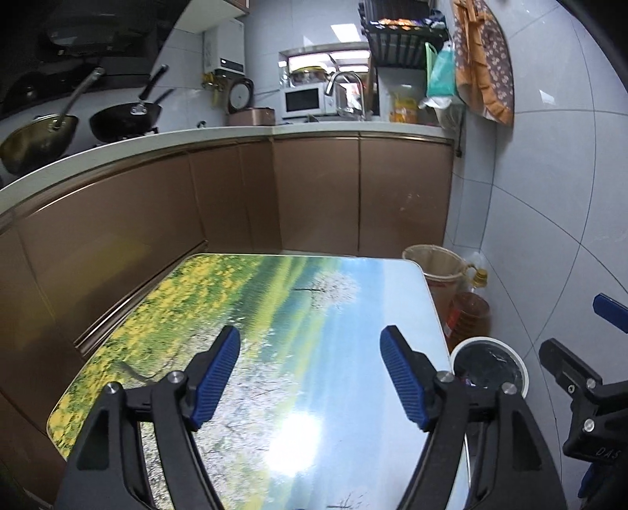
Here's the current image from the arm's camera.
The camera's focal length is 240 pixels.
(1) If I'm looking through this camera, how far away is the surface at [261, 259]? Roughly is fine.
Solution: 22 inches
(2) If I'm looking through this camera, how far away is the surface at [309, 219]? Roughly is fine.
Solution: 51 inches
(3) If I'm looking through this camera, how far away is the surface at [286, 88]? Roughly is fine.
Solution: 56 inches
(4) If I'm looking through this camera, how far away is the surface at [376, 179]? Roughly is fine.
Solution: 43 inches
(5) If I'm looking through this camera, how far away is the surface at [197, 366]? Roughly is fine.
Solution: 3 inches
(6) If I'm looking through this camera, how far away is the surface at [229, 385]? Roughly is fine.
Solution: 11 inches
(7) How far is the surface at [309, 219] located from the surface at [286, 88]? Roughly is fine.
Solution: 42 inches
